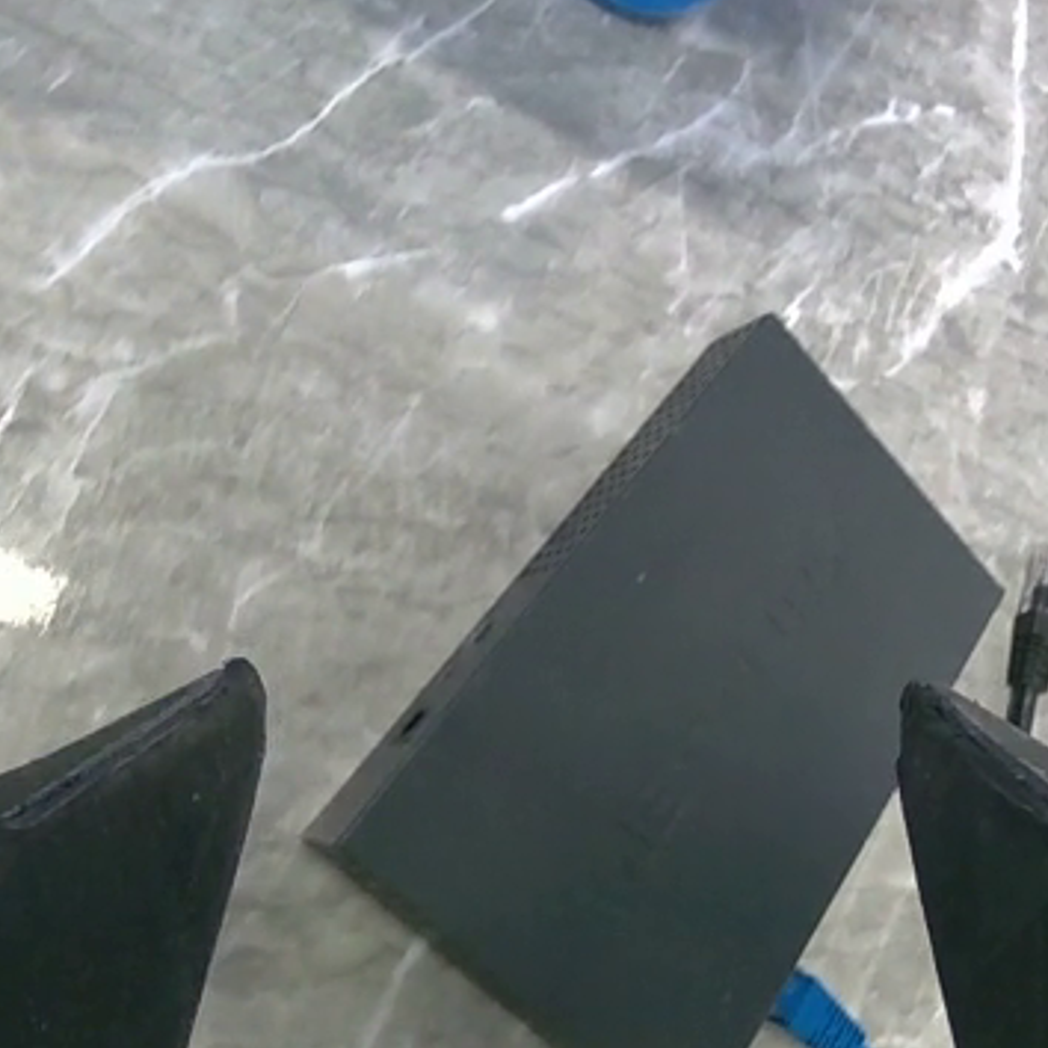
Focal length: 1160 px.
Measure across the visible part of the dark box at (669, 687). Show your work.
Physical size: about 10.1 cm
Edge pixels: (527, 569), (860, 844)
Size in the image = sqrt((860 - 527)^2 + (844 - 569)^2) = 432 px
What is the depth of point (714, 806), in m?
0.250
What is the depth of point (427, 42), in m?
0.271
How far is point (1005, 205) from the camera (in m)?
0.368
